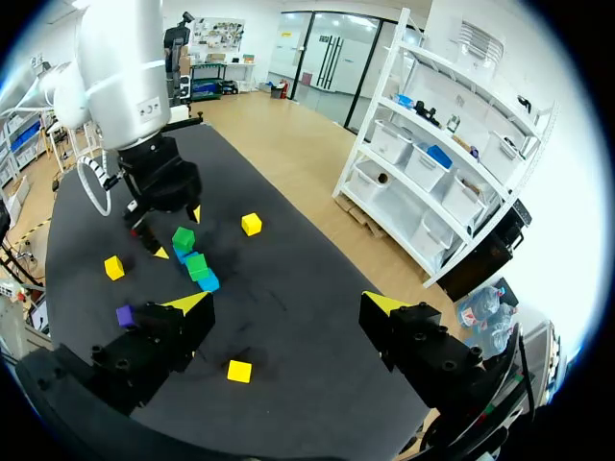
Find the distance between point (298, 335) and the camera. I need it in m. Tell me briefly. -> Around 0.30 m.
I'd like to know the distance between point (298, 335) and point (217, 57). I need it in m. Tell me briefly. -> ~3.45 m
How far do you reckon point (267, 84) is from point (339, 181)? I need it in m. Tell me briefly. -> Close to 3.04 m.
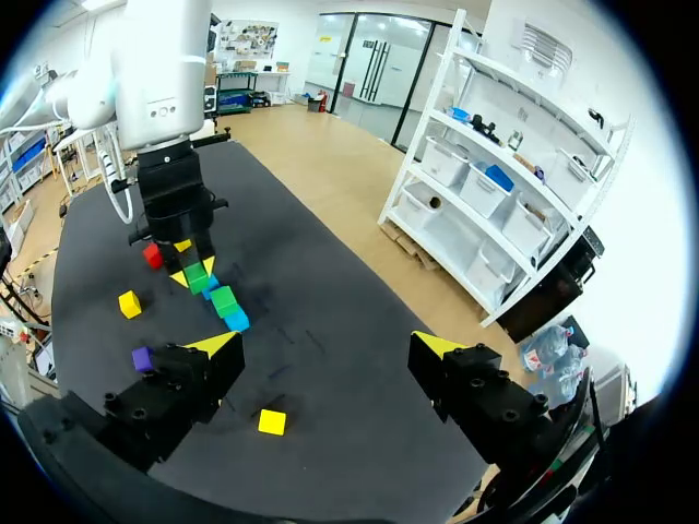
Find the distance between point (175, 127) and the camera. I need it in m. Tell me briefly. -> Around 0.14 m.
I'd like to know the distance between point (222, 127) and point (175, 127). I need it in m. Tell me briefly. -> ~3.00 m
How far do you reckon point (462, 328) is from point (259, 86)? I need it in m. Tell me briefly. -> Close to 4.05 m.
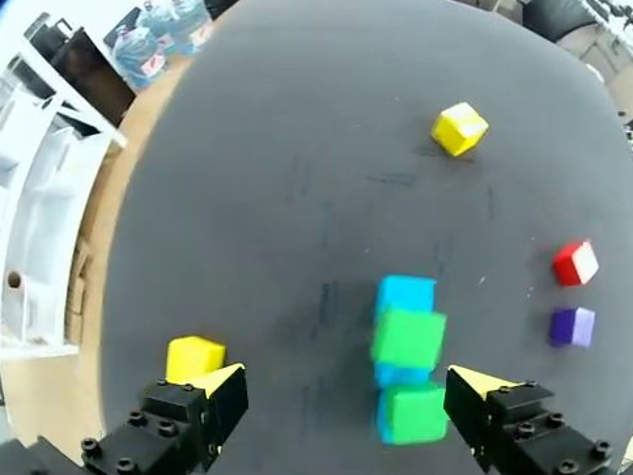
Find the distance between point (547, 316) and the camera. I need it in m. Tell me briefly. -> Around 0.17 m.
I'd like to know the distance between point (458, 408) and point (421, 263). I need it in m. Tell me briefly. -> ~0.12 m
How far do you reckon point (296, 319) is from point (547, 316)? I need it in m. Tell me briefly. -> Close to 0.21 m.
